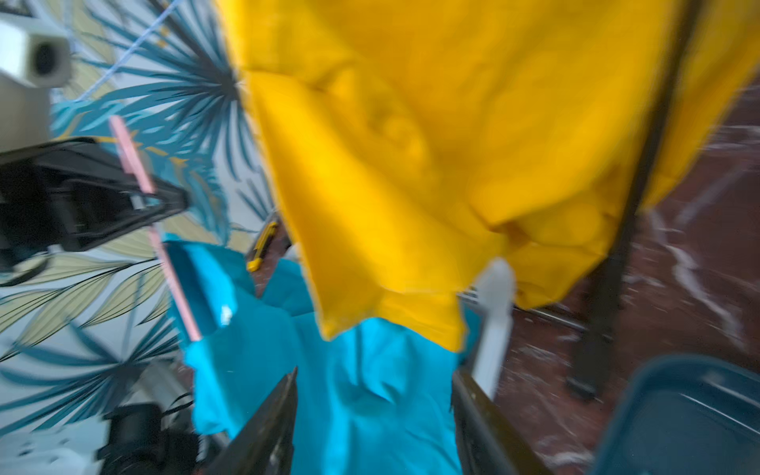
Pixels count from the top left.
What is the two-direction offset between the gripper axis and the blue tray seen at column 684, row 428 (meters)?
0.278 m to the right; 0.164 m down
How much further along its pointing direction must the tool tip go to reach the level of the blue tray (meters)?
0.081 m
